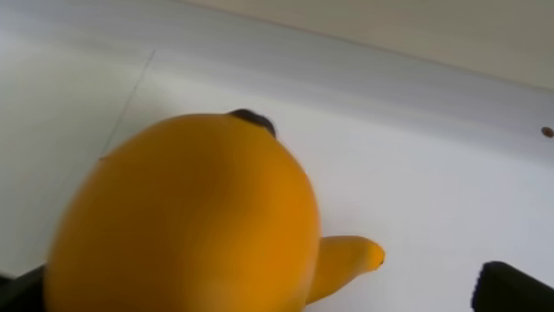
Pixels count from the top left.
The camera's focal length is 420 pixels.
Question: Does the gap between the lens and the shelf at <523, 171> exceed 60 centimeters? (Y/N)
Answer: N

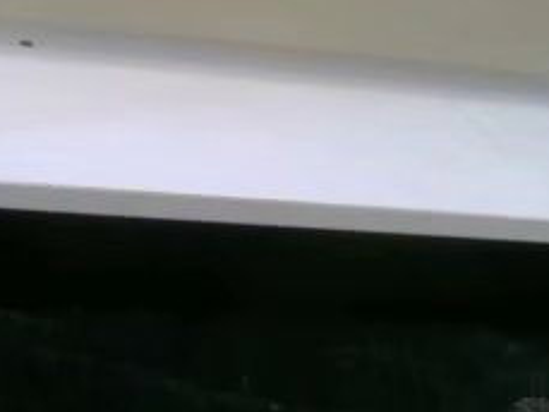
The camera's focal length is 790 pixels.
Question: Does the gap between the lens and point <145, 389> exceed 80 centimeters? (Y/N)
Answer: N

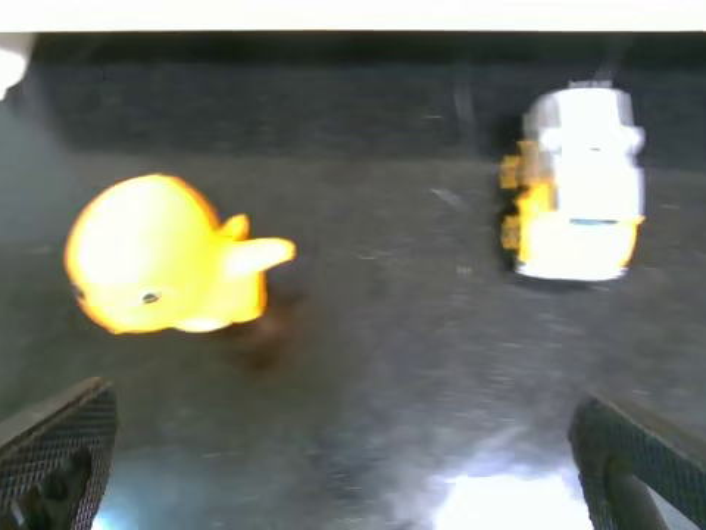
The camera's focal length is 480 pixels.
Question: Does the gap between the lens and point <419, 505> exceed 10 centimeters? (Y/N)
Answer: Y

